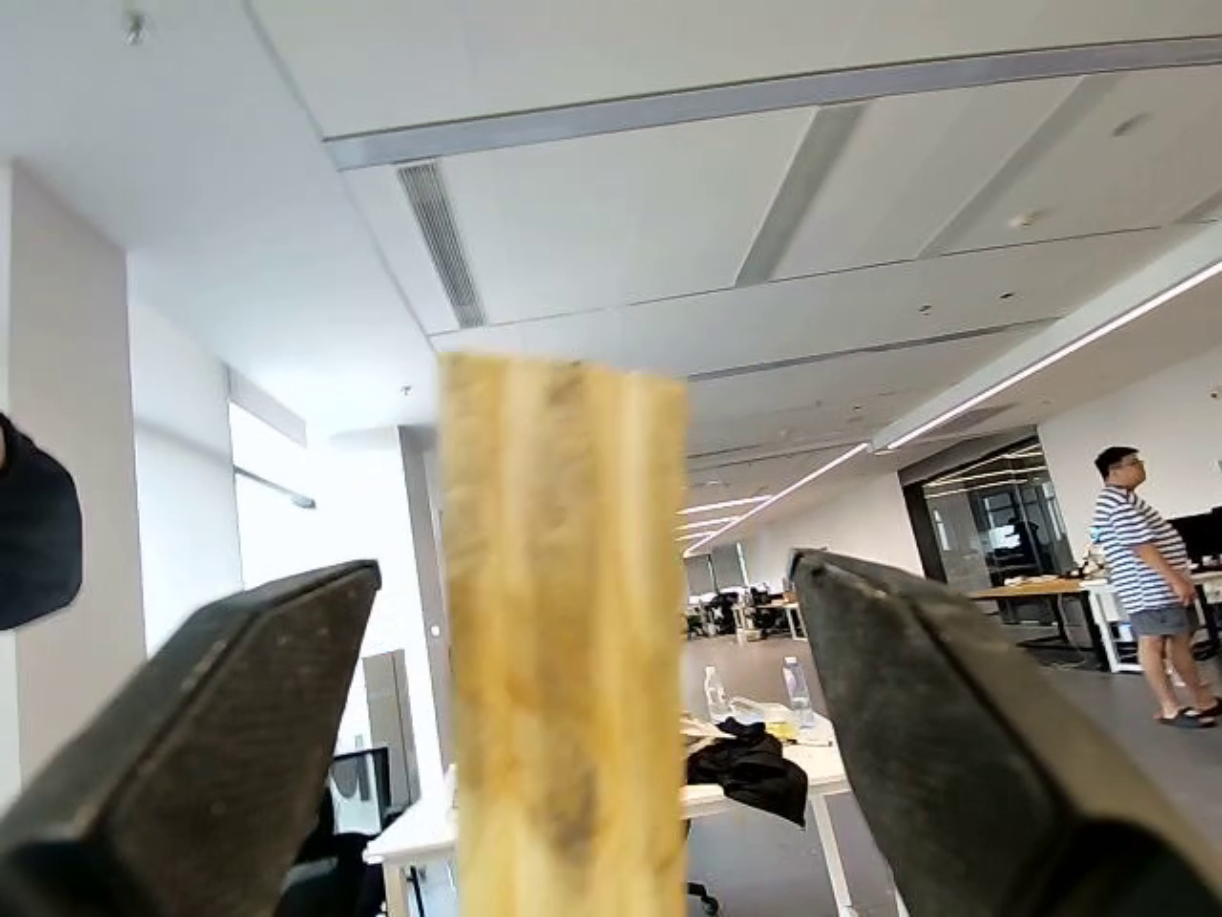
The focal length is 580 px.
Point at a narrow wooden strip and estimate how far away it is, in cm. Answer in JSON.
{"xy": [562, 453], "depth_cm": 8.8}
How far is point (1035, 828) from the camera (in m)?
0.049
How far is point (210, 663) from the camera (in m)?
0.062
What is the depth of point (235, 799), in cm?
6.2
